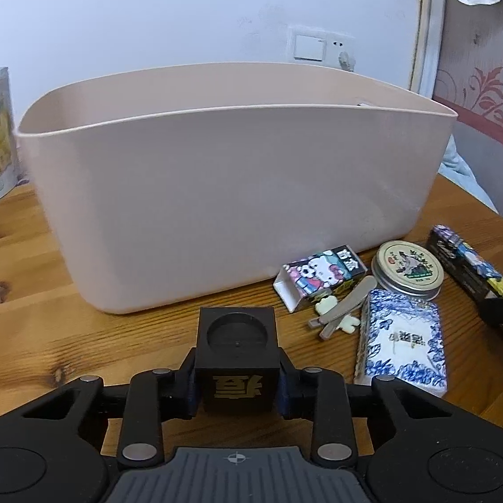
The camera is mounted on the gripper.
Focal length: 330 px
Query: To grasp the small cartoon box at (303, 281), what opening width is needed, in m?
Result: I'd say 0.026 m.
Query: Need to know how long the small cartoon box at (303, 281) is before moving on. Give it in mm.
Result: Around 57 mm, longest side.
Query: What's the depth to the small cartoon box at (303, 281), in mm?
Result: Roughly 186 mm from the viewpoint.
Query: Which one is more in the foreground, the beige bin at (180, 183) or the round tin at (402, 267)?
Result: The beige bin is closer to the camera.
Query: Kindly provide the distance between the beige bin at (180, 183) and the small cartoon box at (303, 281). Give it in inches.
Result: Best guess: 3.6 in.
